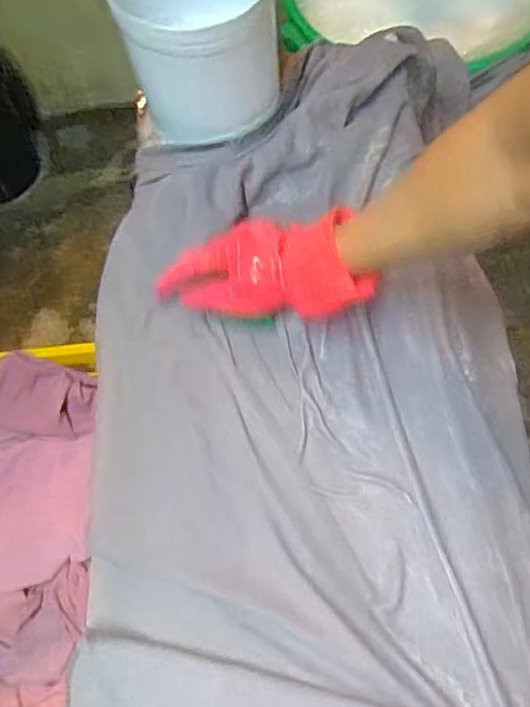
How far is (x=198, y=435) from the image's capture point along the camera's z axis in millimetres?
545

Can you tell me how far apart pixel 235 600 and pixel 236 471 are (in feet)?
0.39

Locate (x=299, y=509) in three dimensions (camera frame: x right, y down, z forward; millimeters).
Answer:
(32, 144, 490)

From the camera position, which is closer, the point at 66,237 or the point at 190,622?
the point at 190,622

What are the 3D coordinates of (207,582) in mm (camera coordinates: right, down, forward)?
(-49, 202, 468)

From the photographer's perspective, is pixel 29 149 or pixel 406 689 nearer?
pixel 406 689

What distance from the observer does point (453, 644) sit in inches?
16.80

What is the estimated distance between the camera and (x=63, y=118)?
1551 millimetres

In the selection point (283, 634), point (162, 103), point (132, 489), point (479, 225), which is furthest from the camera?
point (162, 103)

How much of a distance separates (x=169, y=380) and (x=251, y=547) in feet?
0.62

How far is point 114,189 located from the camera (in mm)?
1503

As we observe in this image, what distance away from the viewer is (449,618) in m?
0.44

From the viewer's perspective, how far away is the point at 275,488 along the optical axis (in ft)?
1.65

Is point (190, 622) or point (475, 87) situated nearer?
point (190, 622)

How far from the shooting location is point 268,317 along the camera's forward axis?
0.56m

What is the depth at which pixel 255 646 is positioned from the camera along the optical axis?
0.44 meters

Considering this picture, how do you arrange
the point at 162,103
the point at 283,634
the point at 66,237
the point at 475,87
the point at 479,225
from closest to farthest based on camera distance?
1. the point at 479,225
2. the point at 283,634
3. the point at 162,103
4. the point at 475,87
5. the point at 66,237

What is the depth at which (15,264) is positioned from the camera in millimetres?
1395

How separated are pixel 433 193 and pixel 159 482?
1.151 ft

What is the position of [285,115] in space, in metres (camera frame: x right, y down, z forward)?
(0.026, -0.253, 0.627)

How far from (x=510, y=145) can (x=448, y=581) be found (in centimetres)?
34.4

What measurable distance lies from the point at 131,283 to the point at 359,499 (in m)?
0.31

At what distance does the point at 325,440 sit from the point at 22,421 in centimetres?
64.7
